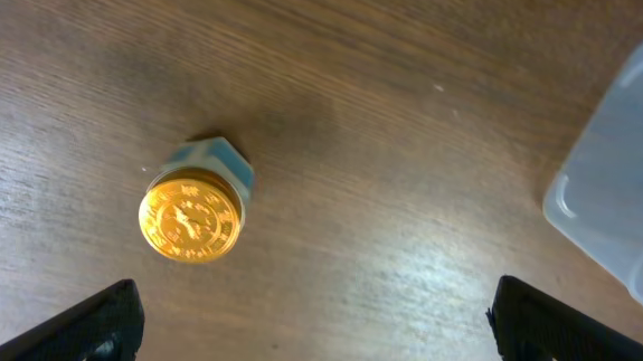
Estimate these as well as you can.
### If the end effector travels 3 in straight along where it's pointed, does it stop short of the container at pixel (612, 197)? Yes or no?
yes

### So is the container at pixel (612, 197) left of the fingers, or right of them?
right

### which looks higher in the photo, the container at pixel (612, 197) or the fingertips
the container at pixel (612, 197)

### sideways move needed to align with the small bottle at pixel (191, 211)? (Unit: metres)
left by 0.048 m

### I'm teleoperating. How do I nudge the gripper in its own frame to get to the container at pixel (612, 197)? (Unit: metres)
right by 0.179 m, then down by 0.040 m, then forward by 0.120 m

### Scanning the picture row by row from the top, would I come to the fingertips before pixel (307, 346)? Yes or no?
yes

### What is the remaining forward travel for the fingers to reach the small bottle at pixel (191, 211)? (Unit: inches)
1.8 in

